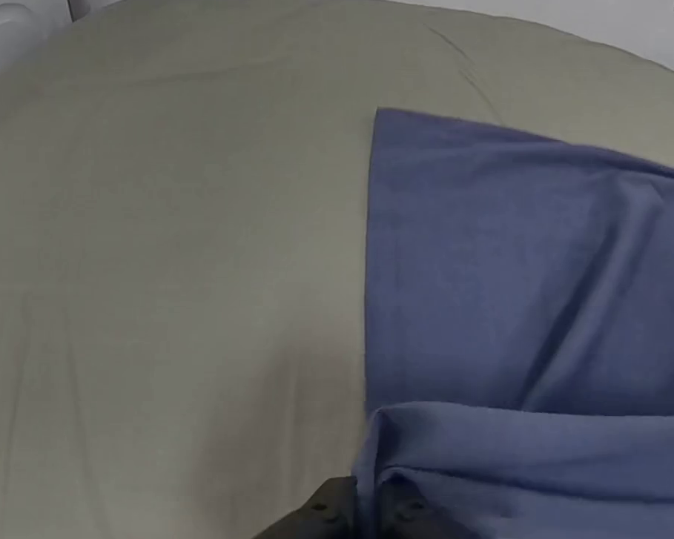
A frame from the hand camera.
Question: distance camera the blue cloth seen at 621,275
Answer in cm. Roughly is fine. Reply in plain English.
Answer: From where the picture was taken, the blue cloth seen at 621,275 is about 27cm away.

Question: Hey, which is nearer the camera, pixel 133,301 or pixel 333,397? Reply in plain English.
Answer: From the camera's viewpoint, the closer of pixel 133,301 and pixel 333,397 is pixel 333,397.

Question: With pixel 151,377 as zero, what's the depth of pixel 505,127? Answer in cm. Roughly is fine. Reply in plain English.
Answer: Subtracting the depth of pixel 151,377 from that of pixel 505,127 gives 18cm.

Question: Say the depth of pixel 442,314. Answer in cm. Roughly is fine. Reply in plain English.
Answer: From where the picture was taken, pixel 442,314 is about 24cm away.

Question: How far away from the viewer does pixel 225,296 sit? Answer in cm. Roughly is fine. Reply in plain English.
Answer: Measured from the camera, pixel 225,296 is 25cm away.

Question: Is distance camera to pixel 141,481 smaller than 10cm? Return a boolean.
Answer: False

